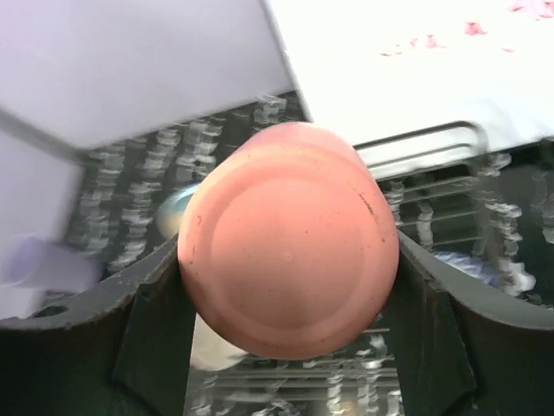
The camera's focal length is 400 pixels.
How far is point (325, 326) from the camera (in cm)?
10.8
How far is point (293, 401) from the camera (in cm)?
47.6
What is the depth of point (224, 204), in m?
0.104
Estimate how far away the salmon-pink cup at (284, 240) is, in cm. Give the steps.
Real size ≈ 6.0 cm
Edges: (220, 165), (362, 331)
Size in pixels = √((362 − 220)² + (331 − 165)²) = 218 px
Distance from the camera = focal length × real size ÷ size in pixels = 400 × 6.0 ÷ 218 = 11.0 cm
